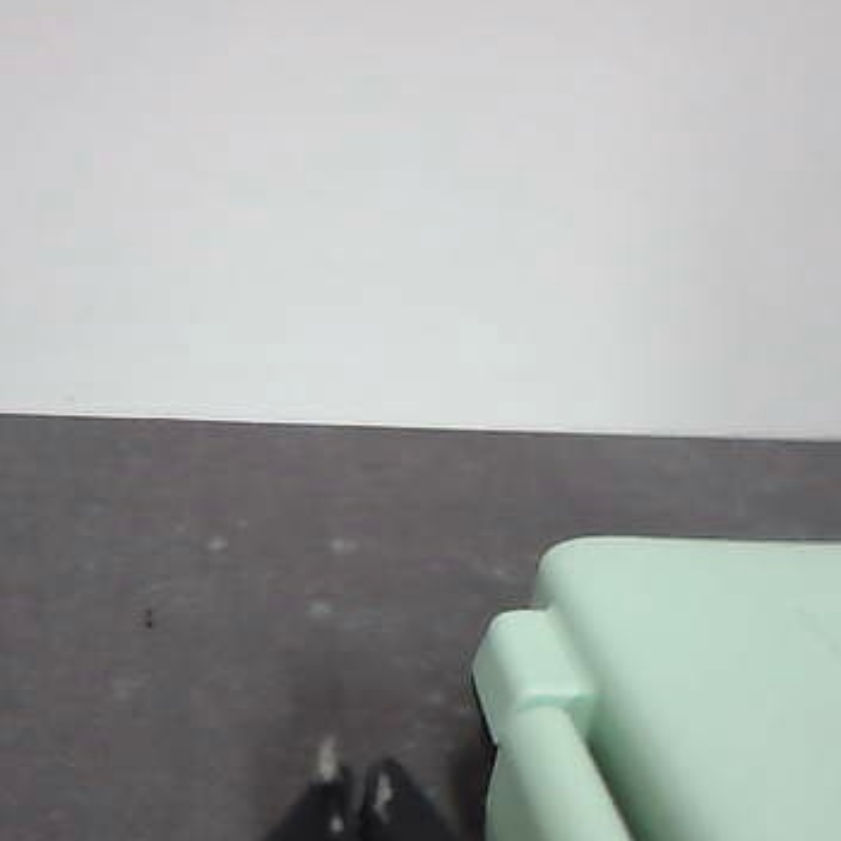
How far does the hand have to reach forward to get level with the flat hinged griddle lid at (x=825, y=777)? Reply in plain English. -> 11.0 centimetres in the pointing direction.
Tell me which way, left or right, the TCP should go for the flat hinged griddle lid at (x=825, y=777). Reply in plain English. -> right
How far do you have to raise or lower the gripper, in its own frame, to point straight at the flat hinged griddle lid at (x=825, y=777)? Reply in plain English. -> The gripper should go 6.8 centimetres down.
